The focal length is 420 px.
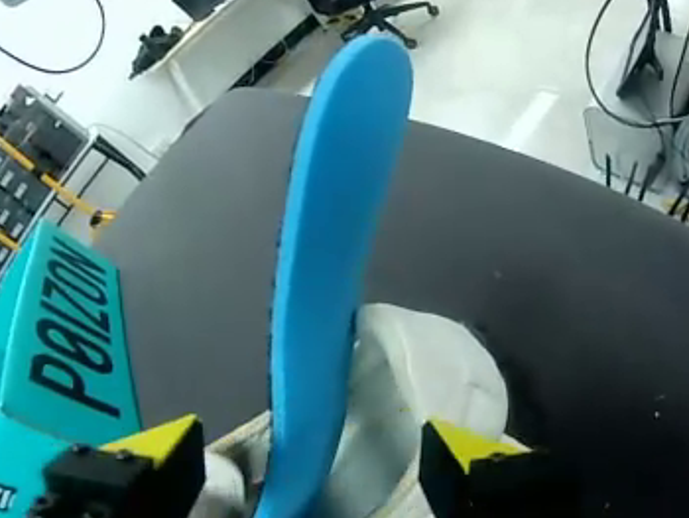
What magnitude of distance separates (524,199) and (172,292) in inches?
15.55

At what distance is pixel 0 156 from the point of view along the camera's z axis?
6.236 feet

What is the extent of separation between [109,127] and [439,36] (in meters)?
2.239

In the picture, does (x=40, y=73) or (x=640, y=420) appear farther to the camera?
(x=40, y=73)

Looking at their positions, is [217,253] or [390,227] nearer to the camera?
[390,227]

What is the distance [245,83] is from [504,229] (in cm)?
311.9

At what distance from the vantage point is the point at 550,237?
251mm

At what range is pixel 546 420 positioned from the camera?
7.57 inches

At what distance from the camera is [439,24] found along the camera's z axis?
203.5 cm

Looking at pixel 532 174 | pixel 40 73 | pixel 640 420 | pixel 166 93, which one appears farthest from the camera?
pixel 166 93

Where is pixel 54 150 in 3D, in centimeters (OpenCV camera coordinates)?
(-176.1, -69.5, 203.3)

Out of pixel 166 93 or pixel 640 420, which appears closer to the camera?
pixel 640 420

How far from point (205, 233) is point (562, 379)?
43.2 centimetres

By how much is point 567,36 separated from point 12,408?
207.1cm

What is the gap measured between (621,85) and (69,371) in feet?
3.698

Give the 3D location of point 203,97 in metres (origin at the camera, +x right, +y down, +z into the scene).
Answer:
(-1.031, -1.227, 2.826)

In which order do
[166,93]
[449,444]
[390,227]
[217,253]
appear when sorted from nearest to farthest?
[449,444]
[390,227]
[217,253]
[166,93]

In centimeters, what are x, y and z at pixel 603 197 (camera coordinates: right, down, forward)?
(17.7, -4.3, 24.2)

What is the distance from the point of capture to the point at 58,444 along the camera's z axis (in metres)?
0.259

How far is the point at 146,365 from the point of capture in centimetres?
41.6

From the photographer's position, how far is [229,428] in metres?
0.303

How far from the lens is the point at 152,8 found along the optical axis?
2.260 meters

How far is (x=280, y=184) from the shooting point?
1.529 feet
